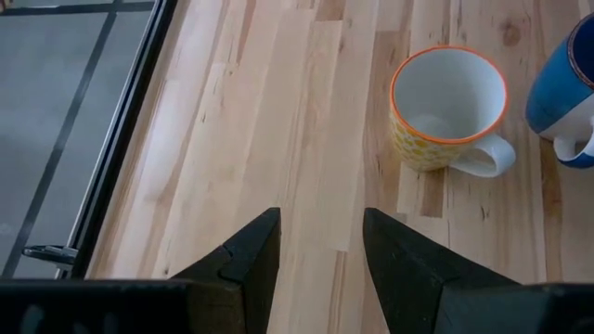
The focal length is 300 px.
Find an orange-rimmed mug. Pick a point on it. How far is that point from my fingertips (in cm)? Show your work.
Where the fingertips would meet: at (326, 222), depth ≈ 11.0 cm
Orange-rimmed mug: at (448, 88), depth ≈ 27.5 cm
Ahead = object depth - fingertip depth = 27.5 - 11.0 = 16.5 cm
Right of the fingertips ≈ 12.8 cm
Down from the fingertips ≈ -9.4 cm
Straight-line distance = √(ahead² + right² + down²) = √(16.5² + 12.8² + (-9.4)²) = 22.9 cm
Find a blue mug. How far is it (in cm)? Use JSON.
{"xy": [560, 109], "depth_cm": 24.9}
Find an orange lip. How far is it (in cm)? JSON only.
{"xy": [440, 140], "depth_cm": 22.0}
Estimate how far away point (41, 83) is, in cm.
178.4
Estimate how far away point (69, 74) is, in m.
1.75
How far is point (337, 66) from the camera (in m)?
0.38
